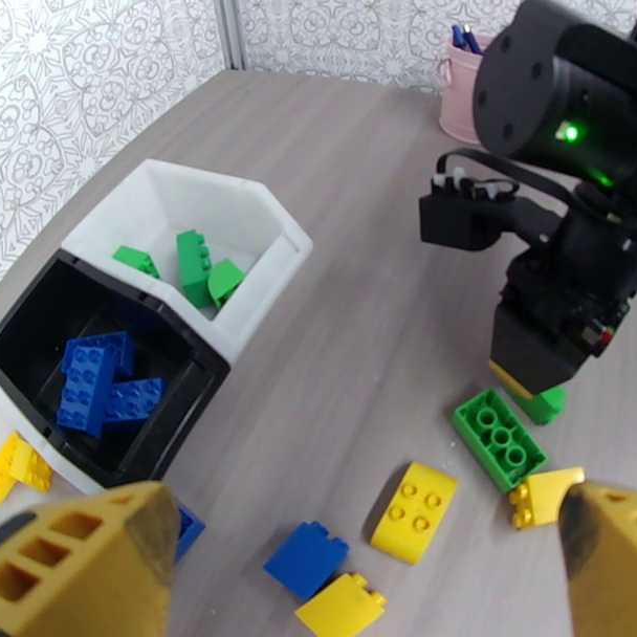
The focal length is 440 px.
In the wrist camera image, does the blue brick seen at (307,558) need to be moved right or left to be at the yellow brick seen at (410,523)?
Answer:
right
In this image, would the blue brick seen at (307,558) be right or left of the long green lego seen at (490,430)?
Answer:
left
Direction in the image for moving the blue brick seen at (307,558) to the long green lego seen at (490,430)? Answer up or down.
Answer:
up
So the gripper's too close to the yellow brick seen at (410,523) — which way should it move in the image, up or down?
Answer:
up
